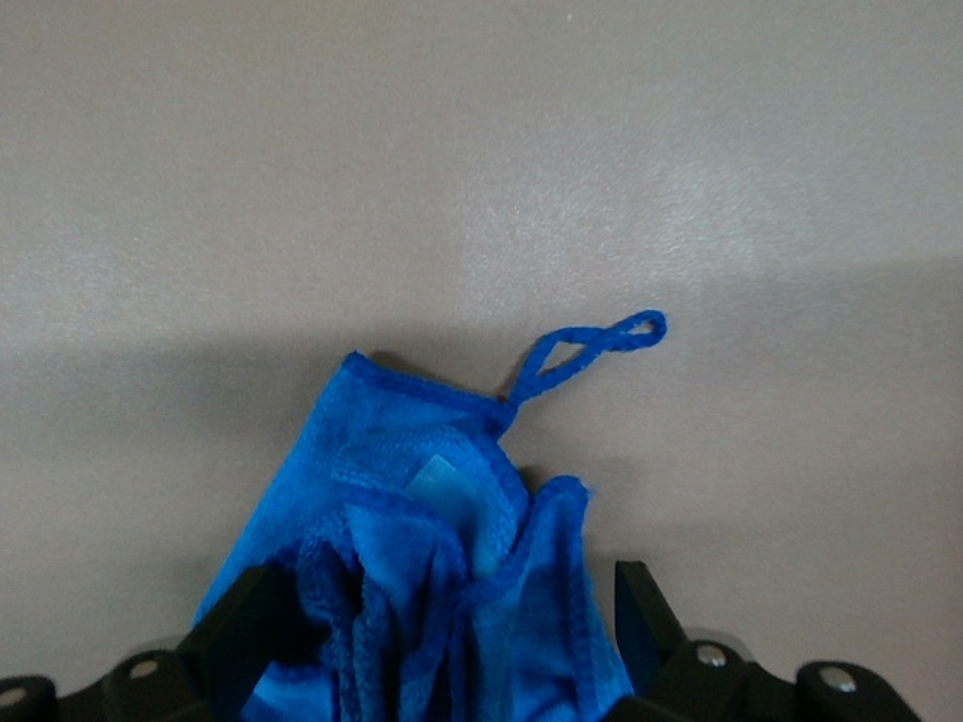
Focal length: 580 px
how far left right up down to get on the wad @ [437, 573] left: 0.1 centimeters, then up: 1.4 centimeters
